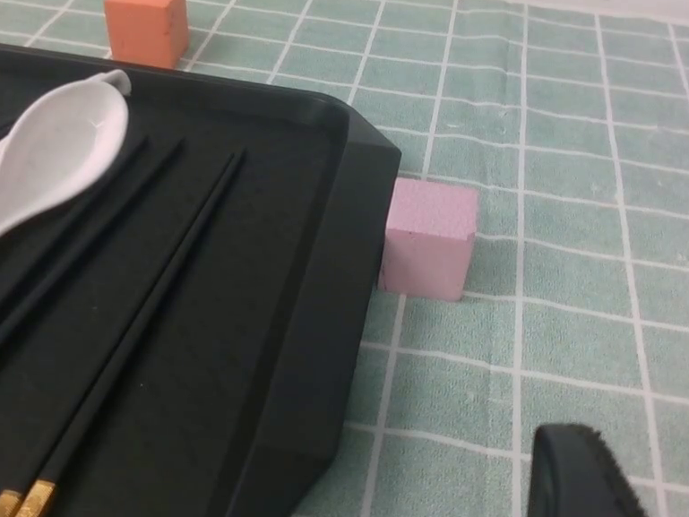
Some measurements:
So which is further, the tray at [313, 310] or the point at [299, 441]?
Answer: The tray at [313, 310]
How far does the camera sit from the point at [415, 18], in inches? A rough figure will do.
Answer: Approx. 22 inches
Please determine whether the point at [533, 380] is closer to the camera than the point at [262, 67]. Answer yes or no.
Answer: Yes
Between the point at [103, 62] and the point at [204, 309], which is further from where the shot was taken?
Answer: The point at [103, 62]
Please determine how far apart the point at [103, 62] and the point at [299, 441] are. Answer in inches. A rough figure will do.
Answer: Approx. 11 inches
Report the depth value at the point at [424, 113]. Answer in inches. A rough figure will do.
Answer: Approx. 18 inches
